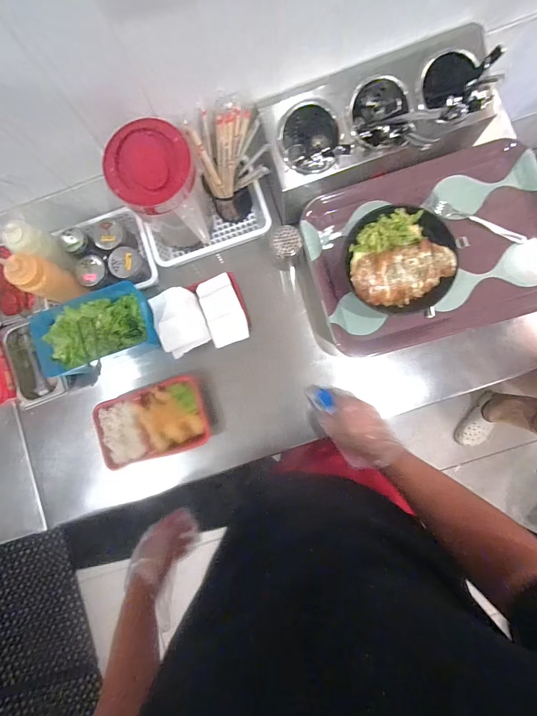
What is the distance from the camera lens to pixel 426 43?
53.8 centimetres

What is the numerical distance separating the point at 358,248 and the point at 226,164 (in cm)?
28.5

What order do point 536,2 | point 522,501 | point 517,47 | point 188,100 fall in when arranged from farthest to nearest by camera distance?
point 522,501, point 517,47, point 536,2, point 188,100

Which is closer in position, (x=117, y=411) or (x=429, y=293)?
(x=429, y=293)

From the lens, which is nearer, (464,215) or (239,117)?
(239,117)

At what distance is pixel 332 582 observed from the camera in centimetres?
62.2

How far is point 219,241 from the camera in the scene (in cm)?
71.2

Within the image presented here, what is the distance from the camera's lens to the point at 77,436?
0.739m

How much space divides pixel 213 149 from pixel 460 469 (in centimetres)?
153.9

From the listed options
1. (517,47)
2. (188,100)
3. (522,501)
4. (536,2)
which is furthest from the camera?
(522,501)

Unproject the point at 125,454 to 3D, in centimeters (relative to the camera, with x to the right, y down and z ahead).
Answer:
(-29.1, 19.7, 66.9)

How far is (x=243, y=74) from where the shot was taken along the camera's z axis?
1.709 feet

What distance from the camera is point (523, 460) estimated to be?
1.432 metres

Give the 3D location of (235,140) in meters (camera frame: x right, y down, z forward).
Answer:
(-0.057, -0.374, 0.564)

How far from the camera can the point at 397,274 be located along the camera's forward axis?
1.787 ft

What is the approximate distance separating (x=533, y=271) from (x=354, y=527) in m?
0.589

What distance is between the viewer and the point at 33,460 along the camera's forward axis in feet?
2.340

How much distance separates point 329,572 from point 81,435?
1.968 ft

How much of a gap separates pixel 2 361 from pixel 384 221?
78.0 centimetres

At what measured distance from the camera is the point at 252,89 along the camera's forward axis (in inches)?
21.23

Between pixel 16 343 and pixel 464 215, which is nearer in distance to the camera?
pixel 464 215

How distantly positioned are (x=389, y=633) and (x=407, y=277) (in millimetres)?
611

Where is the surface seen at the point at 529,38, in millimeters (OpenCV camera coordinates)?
(498, -610, 629)
